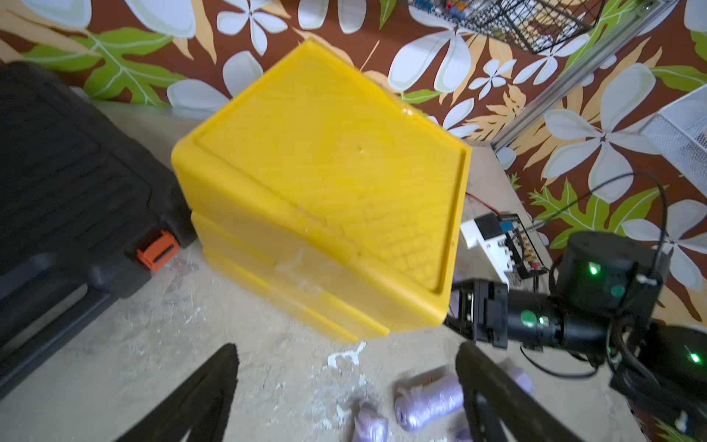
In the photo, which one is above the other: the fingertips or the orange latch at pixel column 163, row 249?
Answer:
In the photo, the orange latch at pixel column 163, row 249 is above the fingertips.
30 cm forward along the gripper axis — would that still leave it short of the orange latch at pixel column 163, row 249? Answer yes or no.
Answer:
no
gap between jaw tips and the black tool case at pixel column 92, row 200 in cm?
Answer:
Roughly 31.2 cm.
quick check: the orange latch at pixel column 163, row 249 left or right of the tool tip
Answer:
My answer: left.
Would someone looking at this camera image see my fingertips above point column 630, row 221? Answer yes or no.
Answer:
No.
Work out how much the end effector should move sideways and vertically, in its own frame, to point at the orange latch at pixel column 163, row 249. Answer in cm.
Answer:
Move 20.9 cm to the left and 6.6 cm down.
